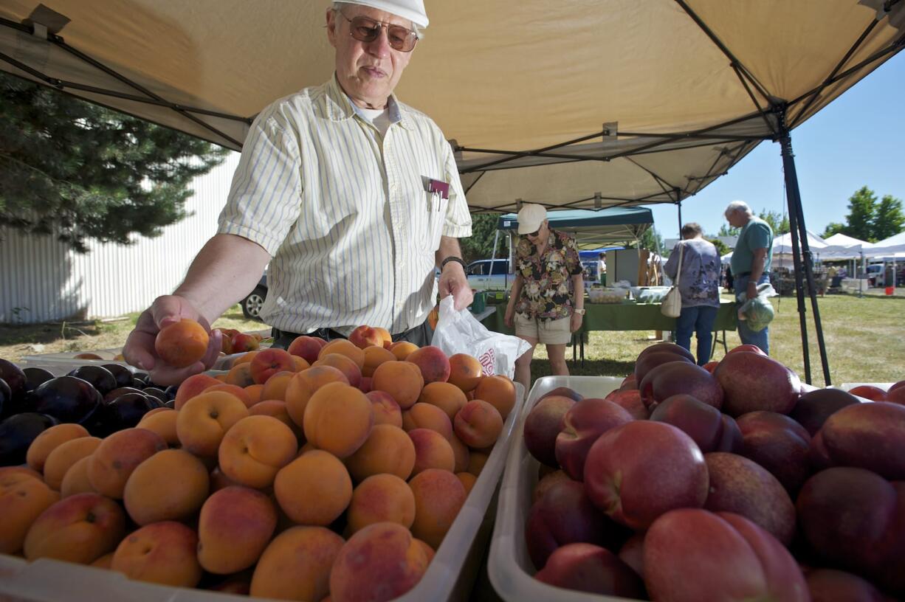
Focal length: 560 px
[request] How far back from the lens is the spot at (370,500)? Tell me briefly.
[reply] 52 centimetres, roughly.
[request] Estimate the extra distance from the camera to the spot at (597,4) compared with the white plastic bag at (476,340). Tell me briefly.
[reply] Close to 44 centimetres.
[request] How do the eyeglasses at (373,29) and the spot at (593,423) compare, which is closer to the camera? Answer in a sentence.
[reply] It's the spot at (593,423).
[request] Quick one: depth of the spot at (656,447)? Tell me briefly.
[reply] 48 centimetres.
